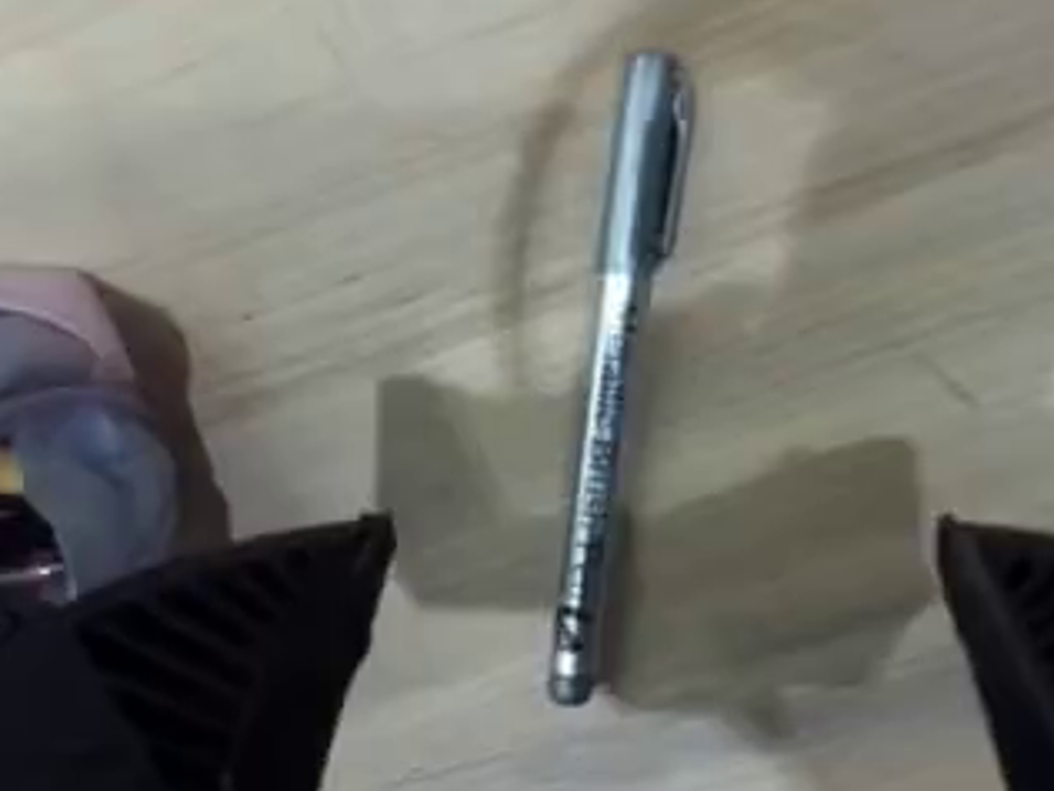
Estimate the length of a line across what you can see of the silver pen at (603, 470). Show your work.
Physical size: about 14.1 cm
Endpoints: (570, 706), (664, 52)
Size in pixels = sqrt((664 - 570)^2 + (706 - 52)^2) = 661 px
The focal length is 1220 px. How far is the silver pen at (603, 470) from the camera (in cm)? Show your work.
Distance from the camera = focal length * physical size / size in pixels = 1220 * 14.1 / 661 = 26.0 cm
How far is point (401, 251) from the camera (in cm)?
26.7
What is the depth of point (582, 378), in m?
0.268
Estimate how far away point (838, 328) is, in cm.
26.1
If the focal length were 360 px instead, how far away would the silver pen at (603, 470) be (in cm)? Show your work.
Distance from the camera = focal length * physical size / size in pixels = 360 * 14.1 / 661 = 7.7 cm
